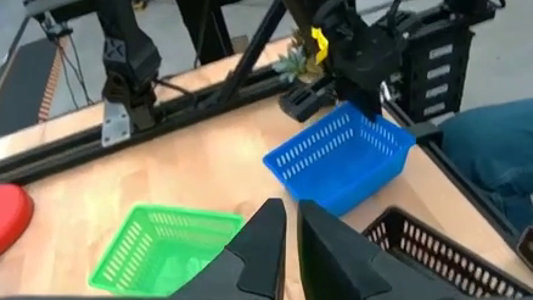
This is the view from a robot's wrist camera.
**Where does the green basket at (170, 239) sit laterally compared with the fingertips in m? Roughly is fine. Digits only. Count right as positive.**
-0.12

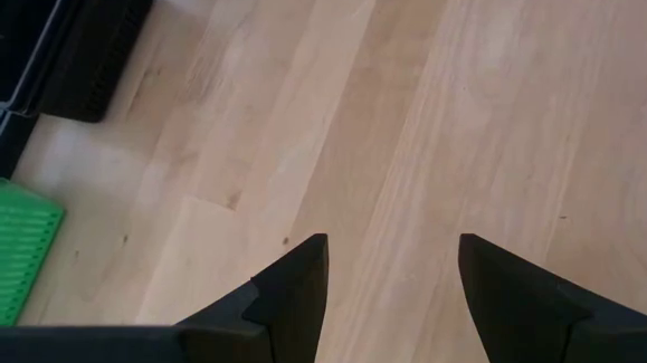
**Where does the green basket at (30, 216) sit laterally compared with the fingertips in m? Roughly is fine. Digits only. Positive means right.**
-0.27

